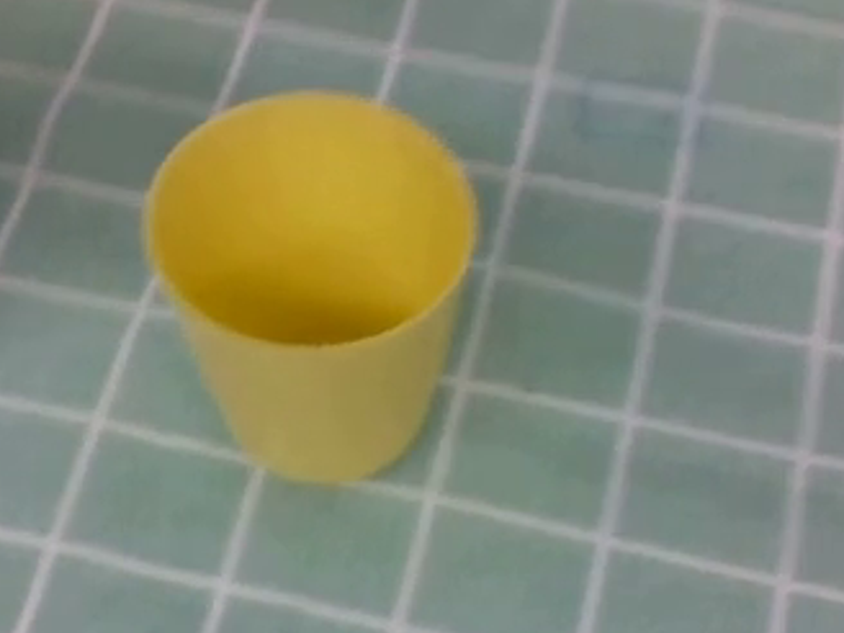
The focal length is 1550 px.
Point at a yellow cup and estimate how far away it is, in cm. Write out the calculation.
Location: (310, 220)
Opposite edges: (256, 101), (408, 447)
Apparent span = √((408 - 256)² + (447 - 101)²) = 378 px
Real span ≈ 10.1 cm
Distance from the camera = focal length × real span / apparent span = 1550 × 10.1 / 378 = 41.4 cm
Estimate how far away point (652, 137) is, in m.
0.494
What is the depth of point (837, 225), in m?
0.479
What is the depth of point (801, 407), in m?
0.448
